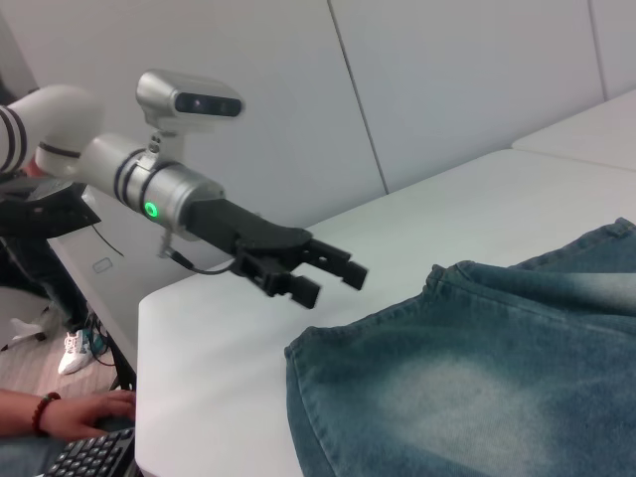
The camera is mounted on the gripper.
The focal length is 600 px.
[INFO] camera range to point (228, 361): 589 millimeters
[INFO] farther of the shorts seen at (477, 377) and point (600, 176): Point (600, 176)
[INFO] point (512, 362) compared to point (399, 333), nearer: Point (512, 362)
